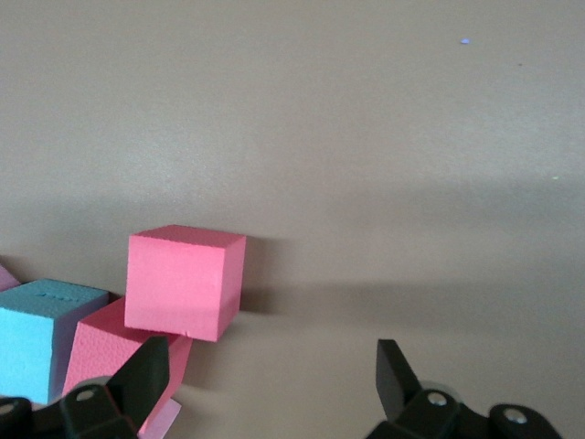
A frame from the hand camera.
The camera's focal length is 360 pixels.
[request] After rotating the photo 90 degrees clockwise, is the pink block seen at (184, 287) higher or lower than the light blue block seen at (41, 311)?
[reply] lower
[request] To tow the pink block seen at (184, 287) closer to the centre of the photo, which side of it should the rope be tied to, left or right?
[reply] right
